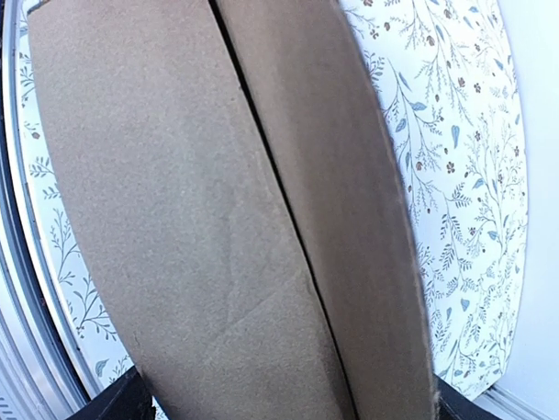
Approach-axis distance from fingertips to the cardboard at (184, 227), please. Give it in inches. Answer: Approximately 0.5 inches
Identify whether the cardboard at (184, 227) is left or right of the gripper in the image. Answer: Left
